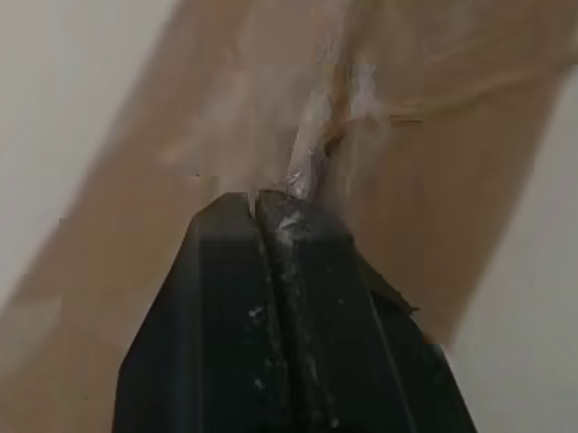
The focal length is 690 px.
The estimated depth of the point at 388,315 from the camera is 70 millimetres.
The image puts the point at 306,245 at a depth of 75 millimetres.
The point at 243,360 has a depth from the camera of 63 millimetres.
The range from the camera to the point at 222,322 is 66 millimetres.
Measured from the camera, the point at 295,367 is 64 millimetres away.
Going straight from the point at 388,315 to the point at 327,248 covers 10 millimetres.
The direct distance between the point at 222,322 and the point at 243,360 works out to 5 millimetres.
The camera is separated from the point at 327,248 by 75 millimetres.
